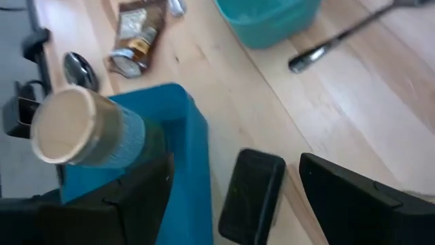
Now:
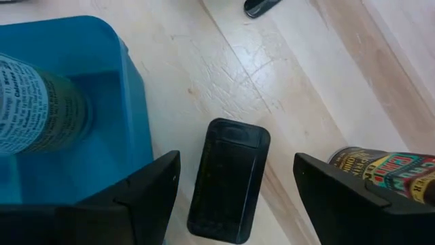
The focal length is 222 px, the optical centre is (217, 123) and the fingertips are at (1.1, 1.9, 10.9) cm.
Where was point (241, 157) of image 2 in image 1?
[260, 177]
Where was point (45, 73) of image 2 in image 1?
[146, 119]
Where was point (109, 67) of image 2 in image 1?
[181, 115]
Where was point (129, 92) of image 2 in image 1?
[191, 130]
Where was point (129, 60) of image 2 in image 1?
[195, 108]
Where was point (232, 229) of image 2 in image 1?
[251, 236]
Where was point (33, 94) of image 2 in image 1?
[138, 130]
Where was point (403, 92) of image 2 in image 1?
out of view
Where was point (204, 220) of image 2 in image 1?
[229, 225]
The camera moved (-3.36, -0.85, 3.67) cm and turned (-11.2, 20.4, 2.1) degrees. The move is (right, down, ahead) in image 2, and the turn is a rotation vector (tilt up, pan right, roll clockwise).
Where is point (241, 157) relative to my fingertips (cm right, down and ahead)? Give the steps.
In image 1: (260, 177)
Lens distortion: small
Corrected for the turn = (260, 177) rotated by (11.2, -20.4, -2.1) degrees = (181, 132)
Disparity in x = 181 - 241 = -60 px
Pixels from centre = 181 - 217 = -36 px
Depth = (focal length * move right - pixels from centre * move ahead) / disparity = (222 * (-3.36) - (-36) * 3.67) / (-60) = (-745.92 - (-132.12)) / (-60) = -613.8 / (-60) = 10.2 cm
Right of the camera = (x - centre x) * depth / focal length = (241 - 217) * 10.2 / 222 = 1.1 cm
Down from the camera = (y - centre y) * depth / focal length = (157 - 123) * 10.2 / 222 = 1.6 cm
From the fingertips = (right, down, depth) - fingertips = (1.1, 1.6, 10.2) - (1.1, 1.9, 10.9) = (0.0, -0.3, -0.7) cm
Would closing now pinch that exact spot? yes
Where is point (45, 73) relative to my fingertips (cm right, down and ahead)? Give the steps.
In image 1: (146, 119)
Lens distortion: small
Corrected for the turn = (146, 119) rotated by (11.2, -20.4, -2.1) degrees = (38, 74)
Disparity in x = 38 - 45 = -7 px, too small to triangulate
Estimated depth ~ 13.4 cm
Right of the camera = (x - centre x) * depth / focal length = (45 - 217) * 13.4 / 222 = -10.4 cm
Down from the camera = (y - centre y) * depth / focal length = (73 - 123) * 13.4 / 222 = -3.0 cm
From the fingertips = (right, down, depth) - fingertips = (-10.4, -3.0, 13.4) - (1.1, 1.9, 10.9) = (-11.5, -4.9, 2.5) cm
Would closing now pinch that exact spot? no
